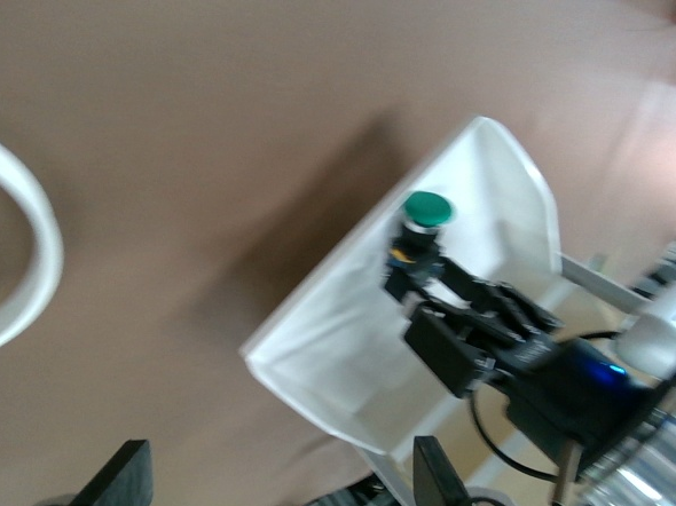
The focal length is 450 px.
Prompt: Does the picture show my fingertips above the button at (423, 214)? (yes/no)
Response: No.

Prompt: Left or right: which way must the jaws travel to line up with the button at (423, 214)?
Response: My answer: right.

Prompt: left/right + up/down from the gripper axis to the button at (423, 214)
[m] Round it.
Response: The sideways and vertical offset from the gripper's axis to the button at (423, 214) is 0.09 m to the right and 0.10 m up.

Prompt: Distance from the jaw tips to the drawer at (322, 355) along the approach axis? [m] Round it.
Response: 0.25 m along the approach axis.

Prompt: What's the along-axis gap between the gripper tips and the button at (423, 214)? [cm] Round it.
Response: 17 cm or so.

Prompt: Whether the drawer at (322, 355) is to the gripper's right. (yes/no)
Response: yes

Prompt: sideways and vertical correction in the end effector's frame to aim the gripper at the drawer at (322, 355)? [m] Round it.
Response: The gripper should go 0.02 m to the right and 0.03 m down.

